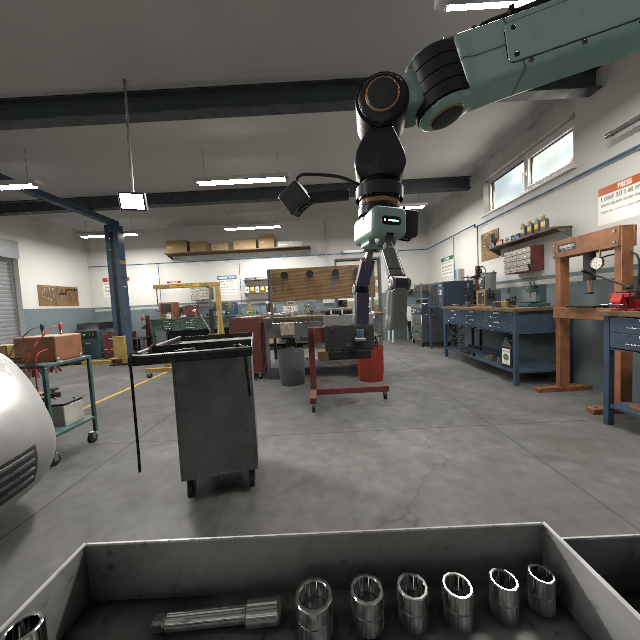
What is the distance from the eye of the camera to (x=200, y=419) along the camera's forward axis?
1554 mm

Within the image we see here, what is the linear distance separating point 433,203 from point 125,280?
6892 millimetres

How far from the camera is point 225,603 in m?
0.326

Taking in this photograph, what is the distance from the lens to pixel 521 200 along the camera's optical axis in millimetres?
3927

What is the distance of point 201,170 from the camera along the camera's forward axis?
14.567 ft

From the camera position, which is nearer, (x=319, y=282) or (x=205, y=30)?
(x=205, y=30)

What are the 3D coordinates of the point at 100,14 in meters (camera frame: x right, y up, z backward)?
(-1.580, 2.199, -2.062)

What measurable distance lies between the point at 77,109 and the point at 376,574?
14.003 feet

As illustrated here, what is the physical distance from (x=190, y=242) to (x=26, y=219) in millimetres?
3095

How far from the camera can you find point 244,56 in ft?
8.094

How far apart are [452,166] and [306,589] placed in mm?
5712

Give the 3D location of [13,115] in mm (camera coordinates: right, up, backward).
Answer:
(-3058, 2040, -2857)

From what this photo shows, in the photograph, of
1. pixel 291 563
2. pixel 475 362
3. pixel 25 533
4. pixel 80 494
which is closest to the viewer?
pixel 291 563

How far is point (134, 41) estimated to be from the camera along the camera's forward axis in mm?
2279

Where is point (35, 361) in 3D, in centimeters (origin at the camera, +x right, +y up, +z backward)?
(-193.2, -28.2, -194.5)

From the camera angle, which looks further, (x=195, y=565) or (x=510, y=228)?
(x=510, y=228)

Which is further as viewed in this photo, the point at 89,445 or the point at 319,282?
the point at 319,282

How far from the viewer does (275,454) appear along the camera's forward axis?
6.616 ft

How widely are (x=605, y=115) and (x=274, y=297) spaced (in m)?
3.965

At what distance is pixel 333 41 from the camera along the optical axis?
7.773ft

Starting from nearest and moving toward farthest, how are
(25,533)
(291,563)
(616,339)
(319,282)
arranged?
(291,563)
(25,533)
(616,339)
(319,282)

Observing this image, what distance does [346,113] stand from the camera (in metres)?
3.279

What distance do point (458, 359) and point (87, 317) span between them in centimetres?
866.9
